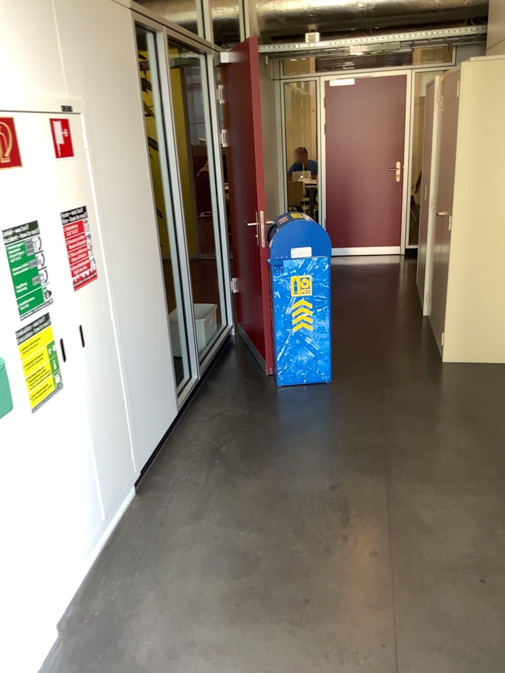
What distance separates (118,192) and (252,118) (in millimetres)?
1247

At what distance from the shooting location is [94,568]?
2186mm

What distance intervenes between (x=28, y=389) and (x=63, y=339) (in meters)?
0.26

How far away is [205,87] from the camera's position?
3.94 meters

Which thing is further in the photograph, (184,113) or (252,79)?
(184,113)

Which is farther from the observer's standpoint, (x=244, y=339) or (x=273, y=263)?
(x=244, y=339)

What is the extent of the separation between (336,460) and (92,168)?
178cm

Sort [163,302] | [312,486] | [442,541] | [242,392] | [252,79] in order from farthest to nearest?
1. [242,392]
2. [252,79]
3. [163,302]
4. [312,486]
5. [442,541]

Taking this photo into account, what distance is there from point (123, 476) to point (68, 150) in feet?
4.66

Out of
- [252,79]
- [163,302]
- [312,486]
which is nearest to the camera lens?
[312,486]

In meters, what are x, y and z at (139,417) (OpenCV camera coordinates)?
(-0.54, 0.43, 2.71)

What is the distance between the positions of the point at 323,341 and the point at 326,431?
0.70 meters

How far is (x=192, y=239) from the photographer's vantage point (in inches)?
167

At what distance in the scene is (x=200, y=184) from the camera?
423 centimetres

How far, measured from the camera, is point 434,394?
341cm

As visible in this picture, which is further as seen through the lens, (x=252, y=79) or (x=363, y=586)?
(x=252, y=79)

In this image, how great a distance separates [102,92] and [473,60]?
7.36ft

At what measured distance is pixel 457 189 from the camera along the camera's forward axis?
351 cm

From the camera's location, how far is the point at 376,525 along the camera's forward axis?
2320 mm

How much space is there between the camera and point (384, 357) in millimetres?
3992

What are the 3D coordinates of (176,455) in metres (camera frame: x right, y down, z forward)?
(-0.40, 0.66, 2.94)

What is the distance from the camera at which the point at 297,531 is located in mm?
2324

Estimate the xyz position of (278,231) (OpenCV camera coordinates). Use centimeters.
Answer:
(17, -60, 340)
